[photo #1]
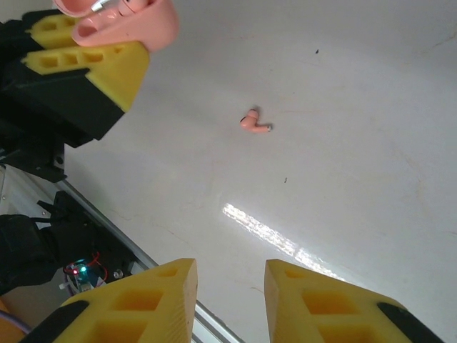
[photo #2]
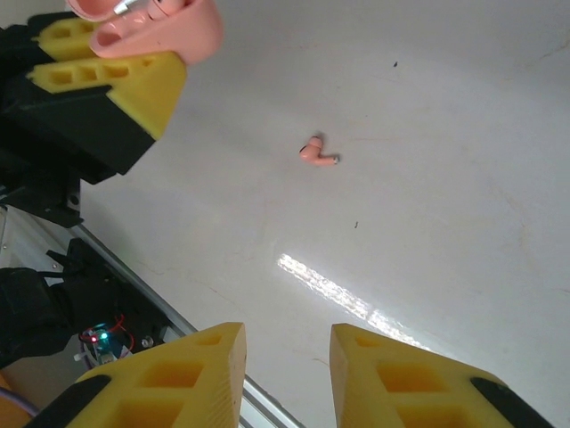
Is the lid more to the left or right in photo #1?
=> Left.
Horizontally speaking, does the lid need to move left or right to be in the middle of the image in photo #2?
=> Right.
